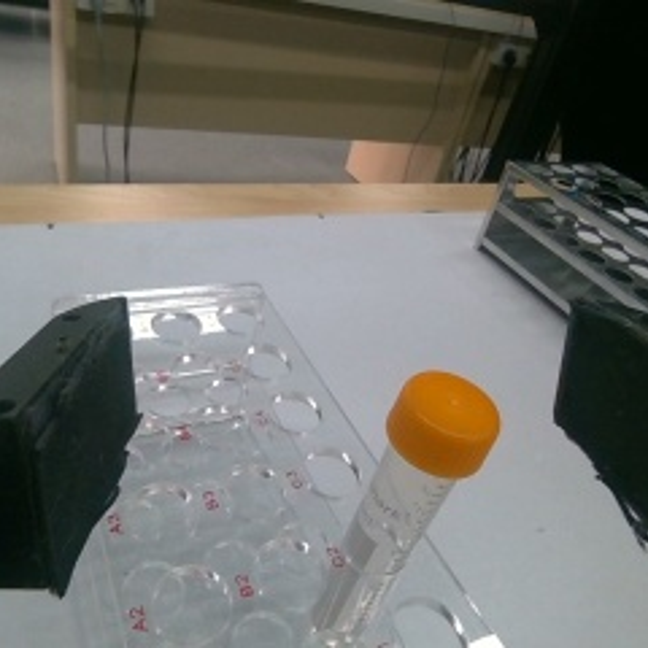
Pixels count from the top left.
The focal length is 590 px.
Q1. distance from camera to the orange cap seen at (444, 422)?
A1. about 114 millimeters

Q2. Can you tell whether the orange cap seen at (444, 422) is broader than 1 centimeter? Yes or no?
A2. yes

